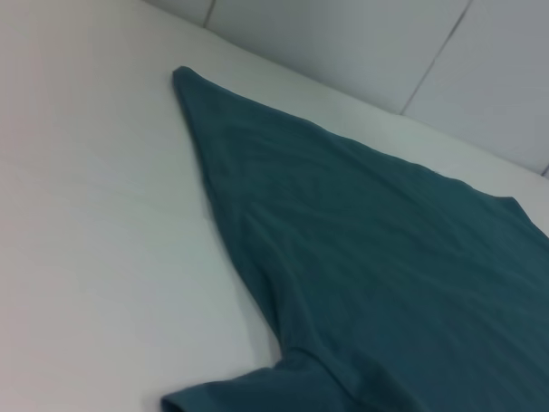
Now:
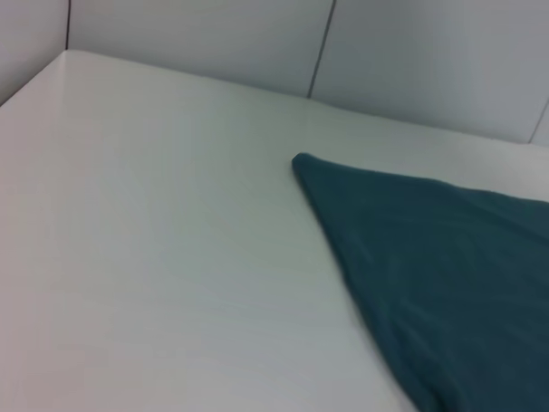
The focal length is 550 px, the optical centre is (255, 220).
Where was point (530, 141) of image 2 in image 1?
[402, 113]
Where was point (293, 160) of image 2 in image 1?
[174, 72]
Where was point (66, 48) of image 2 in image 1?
out of view
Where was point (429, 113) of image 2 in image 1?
[317, 68]
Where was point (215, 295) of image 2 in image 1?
[62, 166]
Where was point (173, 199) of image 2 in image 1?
[34, 76]
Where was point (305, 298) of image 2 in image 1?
[159, 187]
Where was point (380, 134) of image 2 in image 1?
[268, 75]
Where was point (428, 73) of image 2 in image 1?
[322, 27]
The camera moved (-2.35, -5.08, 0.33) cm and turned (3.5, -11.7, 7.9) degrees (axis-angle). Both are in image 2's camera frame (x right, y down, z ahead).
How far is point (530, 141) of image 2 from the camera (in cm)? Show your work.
Match in image 1: (402, 113)
Lens distortion: small
Without the rotation = (402, 113) rotated by (-3.5, 11.7, -7.9) degrees = (513, 112)
Parallax in y = 112 − 141 = -29 px
Pixels from centre = 112 − 220 = -108 px
Depth = (focal length × move down − pixels from centre × move ahead) ÷ parallax = (550 × (-5.08) − (-108) × 0.33) ÷ (-29) = (-2794 − (-35.64)) ÷ (-29) = -2758.36 ÷ (-29) = 95.1 cm
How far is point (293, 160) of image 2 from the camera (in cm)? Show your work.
Match in image 1: (174, 72)
Lens distortion: small
Without the rotation = (174, 72) rotated by (-3.5, 11.7, -7.9) degrees = (270, 114)
Parallax in y = 114 − 160 = -46 px
Pixels from centre = 114 − 220 = -106 px
Depth = (focal length × move down − pixels from centre × move ahead) ÷ parallax = (550 × (-5.08) − (-106) × 0.33) ÷ (-46) = (-2794 − (-34.98)) ÷ (-46) = -2759.02 ÷ (-46) = 60.0 cm
